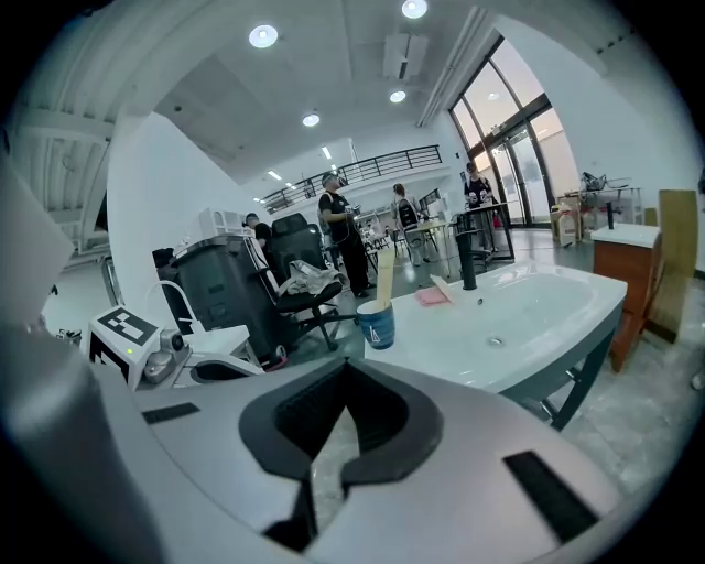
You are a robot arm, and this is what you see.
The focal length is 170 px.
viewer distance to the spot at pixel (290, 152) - 4.68 m
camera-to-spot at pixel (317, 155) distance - 4.91 m
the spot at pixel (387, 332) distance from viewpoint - 0.32 m
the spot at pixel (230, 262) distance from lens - 0.97 m
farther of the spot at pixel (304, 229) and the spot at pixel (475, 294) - the spot at pixel (304, 229)
